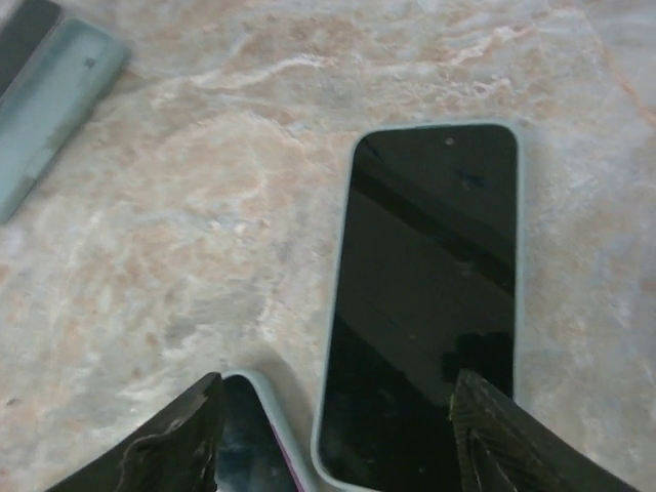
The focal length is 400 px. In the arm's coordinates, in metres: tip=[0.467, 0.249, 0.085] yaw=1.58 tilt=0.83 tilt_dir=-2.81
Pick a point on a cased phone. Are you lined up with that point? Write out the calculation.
Cased phone: at (426, 297)
Spot straight below the gripper: (394, 388)
Gap right in the image ≈ 0.014 m
Gap up in the image ≈ 0.034 m
Image right, in the arm's axes = (cos(yaw), sin(yaw)) = (cos(1.58), sin(1.58)) = (-0.009, 1.000)
Image up, in the arm's axes = (-sin(yaw), cos(yaw)) = (-1.000, -0.009)
Move = gap right × image right + gap up × image up = 0.014 × (-0.009, 1.000) + 0.034 × (-1.000, -0.009) = (-0.034, 0.014) m
Target = tip + move = (0.467, 0.249) + (-0.034, 0.014) = (0.433, 0.263) m
Length of the move = √((-0.034)² + 0.014²) = 0.037 m
Lined up (within 0.02 m)? 0.037 ≥ 0.02, so no
